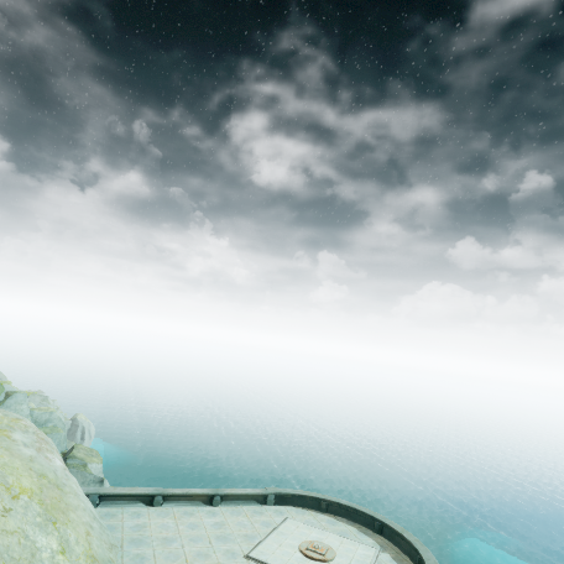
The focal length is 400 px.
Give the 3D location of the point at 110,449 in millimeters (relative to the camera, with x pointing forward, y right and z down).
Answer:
(70612, -32157, 31445)

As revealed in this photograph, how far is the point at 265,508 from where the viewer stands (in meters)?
25.3

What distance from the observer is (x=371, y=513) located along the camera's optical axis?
81.8 feet

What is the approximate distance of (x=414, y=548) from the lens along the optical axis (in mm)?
21395

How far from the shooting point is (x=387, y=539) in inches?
929

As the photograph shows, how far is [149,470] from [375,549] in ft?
197

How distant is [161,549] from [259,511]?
25.1ft

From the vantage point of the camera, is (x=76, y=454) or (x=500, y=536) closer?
(x=76, y=454)

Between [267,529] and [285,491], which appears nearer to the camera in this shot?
[267,529]

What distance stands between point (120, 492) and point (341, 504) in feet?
46.3

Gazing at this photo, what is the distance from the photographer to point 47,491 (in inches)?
668

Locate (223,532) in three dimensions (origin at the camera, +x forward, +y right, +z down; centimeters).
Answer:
(2140, -337, 1406)

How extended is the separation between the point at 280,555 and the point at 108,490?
422 inches

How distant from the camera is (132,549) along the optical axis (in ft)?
60.2

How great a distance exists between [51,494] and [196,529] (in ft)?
26.9

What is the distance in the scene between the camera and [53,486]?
1756cm

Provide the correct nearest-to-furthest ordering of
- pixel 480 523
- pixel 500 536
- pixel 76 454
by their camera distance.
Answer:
pixel 76 454, pixel 500 536, pixel 480 523

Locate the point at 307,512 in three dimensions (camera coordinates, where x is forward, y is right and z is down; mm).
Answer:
(25724, 1559, 15334)

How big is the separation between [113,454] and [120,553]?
60.1 meters

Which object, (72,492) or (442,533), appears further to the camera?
(442,533)

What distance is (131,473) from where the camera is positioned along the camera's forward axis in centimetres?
6794

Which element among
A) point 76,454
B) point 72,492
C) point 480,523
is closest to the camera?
point 72,492

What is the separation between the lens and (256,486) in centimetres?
7454
